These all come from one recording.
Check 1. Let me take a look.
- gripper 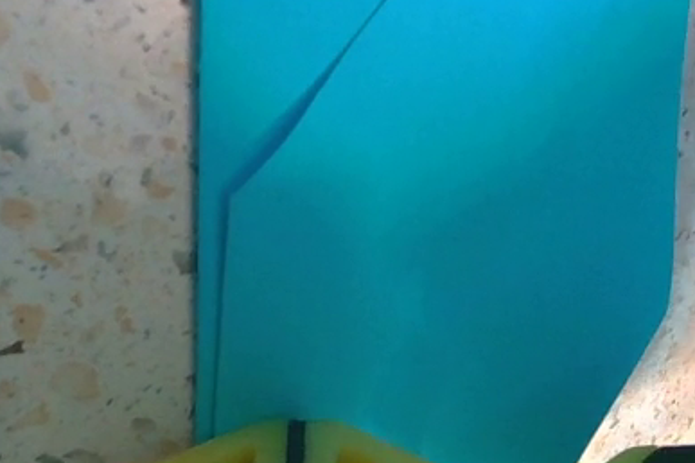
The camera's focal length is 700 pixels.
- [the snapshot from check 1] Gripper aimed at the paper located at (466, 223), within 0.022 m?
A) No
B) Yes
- A) No
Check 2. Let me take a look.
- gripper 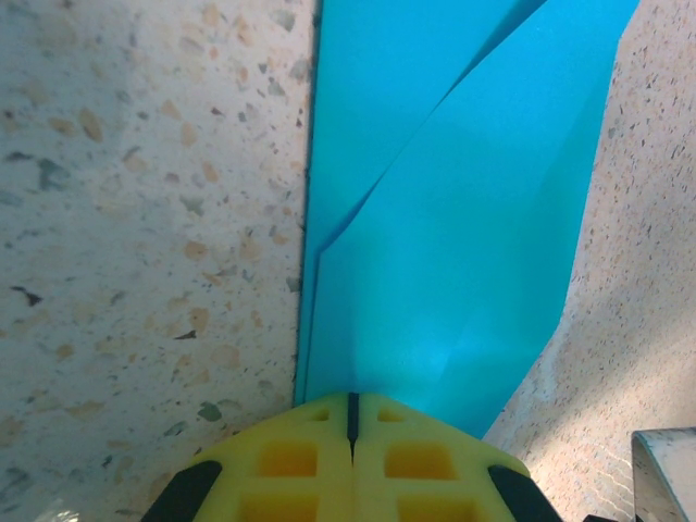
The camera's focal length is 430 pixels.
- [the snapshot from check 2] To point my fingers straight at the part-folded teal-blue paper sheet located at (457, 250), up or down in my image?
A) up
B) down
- A) up
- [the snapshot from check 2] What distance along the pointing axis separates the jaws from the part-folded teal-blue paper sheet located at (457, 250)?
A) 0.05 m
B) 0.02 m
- B) 0.02 m
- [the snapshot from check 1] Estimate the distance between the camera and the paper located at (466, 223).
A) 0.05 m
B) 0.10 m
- B) 0.10 m
